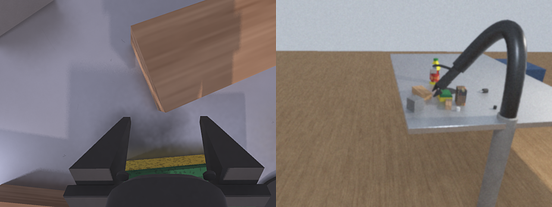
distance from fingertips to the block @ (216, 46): 6.1 cm.
